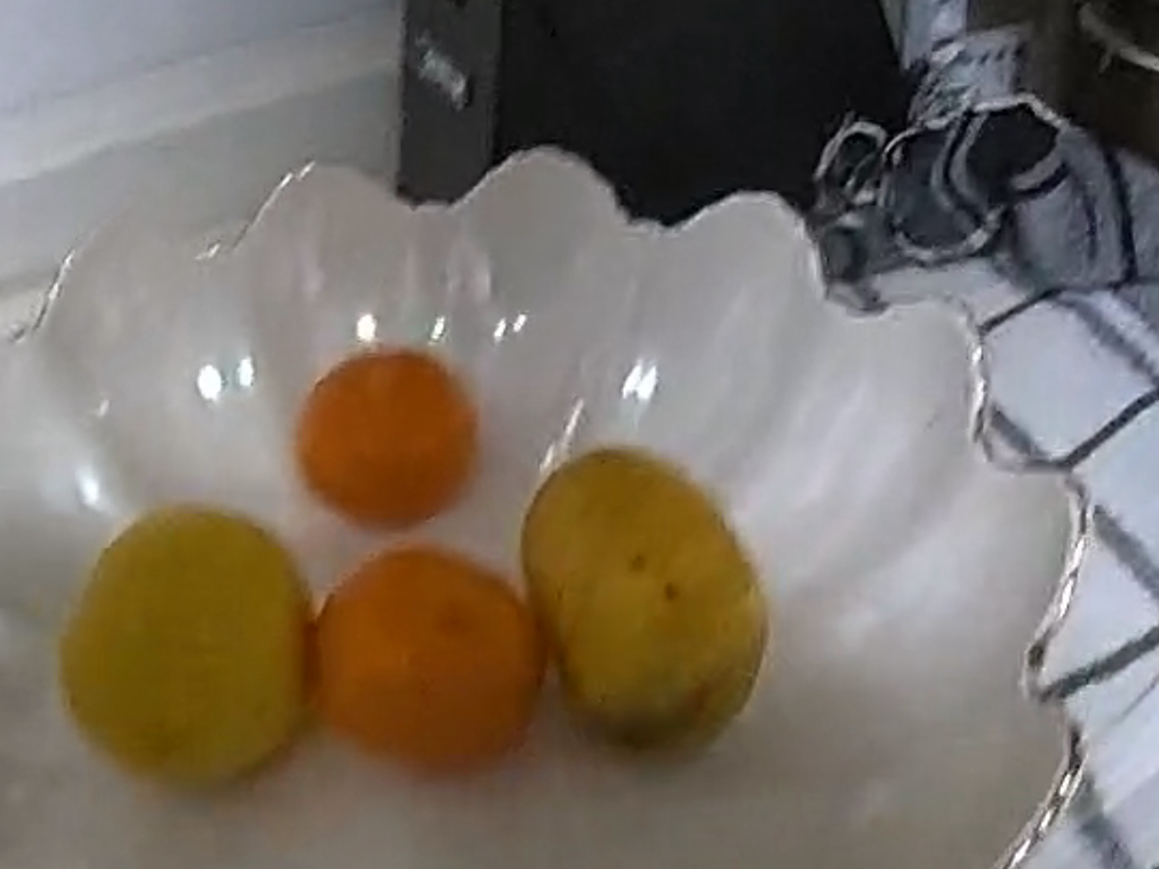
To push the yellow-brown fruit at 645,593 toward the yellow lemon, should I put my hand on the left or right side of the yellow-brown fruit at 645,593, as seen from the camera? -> right
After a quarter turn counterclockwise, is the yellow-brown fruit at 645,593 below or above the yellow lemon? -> above
